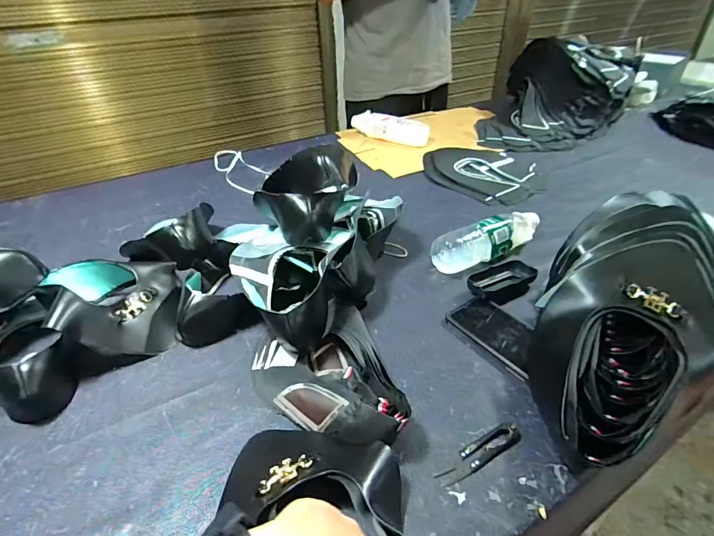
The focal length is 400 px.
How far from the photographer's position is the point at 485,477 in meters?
0.39

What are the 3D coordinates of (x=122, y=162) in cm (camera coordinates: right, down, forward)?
(-119.2, -53.8, 201.4)

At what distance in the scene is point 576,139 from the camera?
3.653ft

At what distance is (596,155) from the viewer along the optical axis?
107.1cm

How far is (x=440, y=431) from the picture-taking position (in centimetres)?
42.4

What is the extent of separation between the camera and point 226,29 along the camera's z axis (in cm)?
199.0

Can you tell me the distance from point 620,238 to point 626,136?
33.25 inches

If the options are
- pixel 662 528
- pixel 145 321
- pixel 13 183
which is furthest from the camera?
pixel 13 183

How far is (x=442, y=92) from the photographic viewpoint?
1326 millimetres

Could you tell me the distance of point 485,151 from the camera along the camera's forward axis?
1079mm

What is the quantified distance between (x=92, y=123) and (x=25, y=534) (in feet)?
6.84

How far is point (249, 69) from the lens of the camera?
2.04 meters

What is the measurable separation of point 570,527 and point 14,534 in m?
0.56

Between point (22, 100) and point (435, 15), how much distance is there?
1.83 metres

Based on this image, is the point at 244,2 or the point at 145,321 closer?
the point at 145,321

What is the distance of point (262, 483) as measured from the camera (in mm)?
344

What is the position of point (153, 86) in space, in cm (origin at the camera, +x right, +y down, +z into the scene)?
(-102.4, -91.1, 198.6)

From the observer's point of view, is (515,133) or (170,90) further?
(170,90)

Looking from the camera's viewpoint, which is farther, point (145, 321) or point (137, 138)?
point (137, 138)

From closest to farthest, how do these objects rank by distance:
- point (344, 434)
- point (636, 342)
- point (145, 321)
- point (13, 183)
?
point (344, 434)
point (636, 342)
point (145, 321)
point (13, 183)

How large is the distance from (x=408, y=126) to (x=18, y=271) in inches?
35.62

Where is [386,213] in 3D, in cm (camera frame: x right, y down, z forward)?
(5.0, -9.3, 67.9)

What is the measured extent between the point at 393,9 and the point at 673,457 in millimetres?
1445
